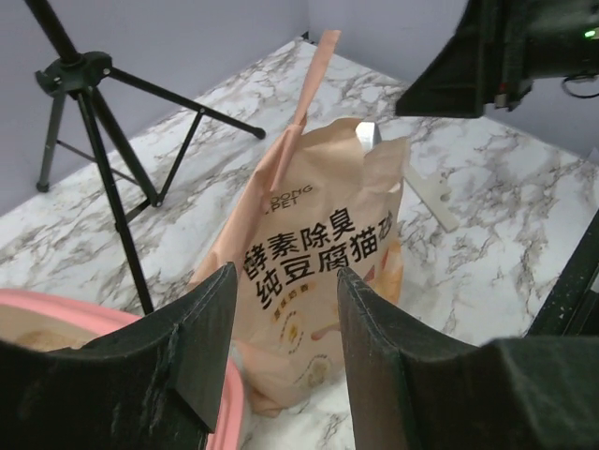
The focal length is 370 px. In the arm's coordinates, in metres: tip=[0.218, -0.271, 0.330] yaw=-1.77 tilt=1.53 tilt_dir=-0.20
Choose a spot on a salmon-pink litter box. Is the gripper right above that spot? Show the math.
Salmon-pink litter box: at (21, 318)
Where the gripper would land: (309, 422)
Error right in the picture ≈ -0.332 m
Error up in the picture ≈ 0.100 m
Picture right, in the arm's axes = (cos(yaw), sin(yaw)) = (cos(-1.77), sin(-1.77)) = (-0.198, -0.980)
Picture up, in the arm's axes = (-sin(yaw), cos(yaw)) = (0.980, -0.198)
Move = error right × picture right + error up × picture up = -0.332 × (-0.198, -0.980) + 0.100 × (0.980, -0.198) = (0.164, 0.306) m
Goal = tip + move = (0.218, -0.271) + (0.164, 0.306) = (0.382, 0.035) m
Distance to move = √(0.164² + 0.306²) = 0.347 m
Lined up (within 0.02 m)? 0.347 ≥ 0.02, so no
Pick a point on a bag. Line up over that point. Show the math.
Bag: at (314, 213)
Where the gripper would land: (309, 422)
Error right in the picture ≈ 0.013 m
Error up in the picture ≈ 0.105 m
Picture right, in the arm's axes = (cos(yaw), sin(yaw)) = (cos(-1.77), sin(-1.77)) = (-0.198, -0.980)
Picture up, in the arm's axes = (-sin(yaw), cos(yaw)) = (0.980, -0.198)
Move = error right × picture right + error up × picture up = 0.013 × (-0.198, -0.980) + 0.105 × (0.980, -0.198) = (0.100, -0.034) m
Goal = tip + move = (0.218, -0.271) + (0.100, -0.034) = (0.318, -0.305) m
Distance to move = √(0.100² + (-0.034)²) = 0.106 m
Lined up before the move (within 0.02 m)? 0.106 ≥ 0.02, so no
